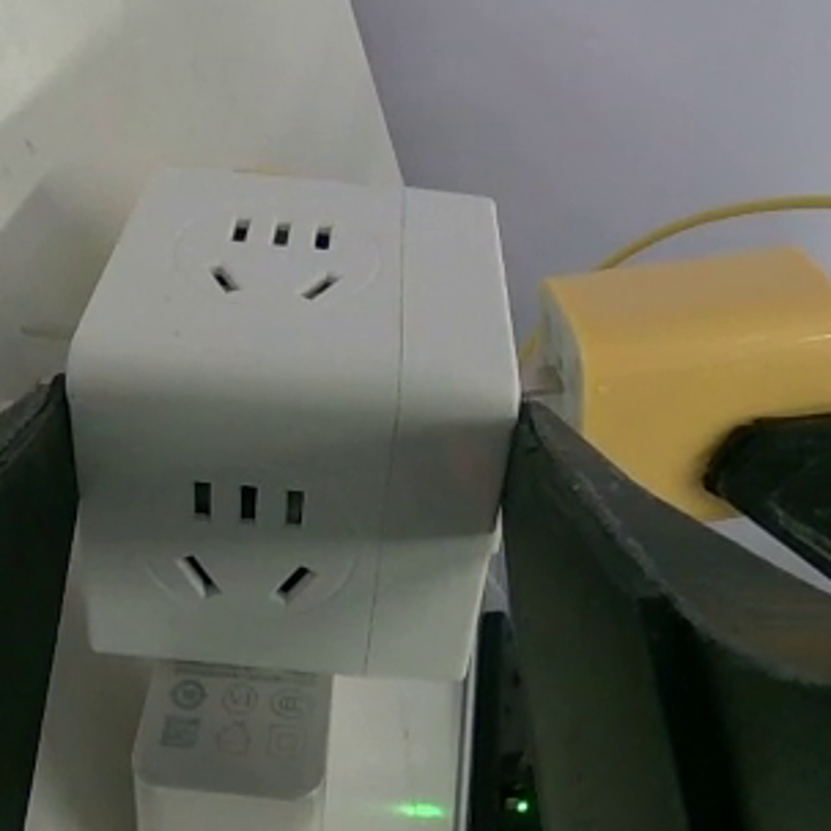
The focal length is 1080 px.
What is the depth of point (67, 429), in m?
0.138
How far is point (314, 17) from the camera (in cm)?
41.5
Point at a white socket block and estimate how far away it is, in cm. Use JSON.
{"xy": [297, 371], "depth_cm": 13.8}
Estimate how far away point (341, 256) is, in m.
0.162
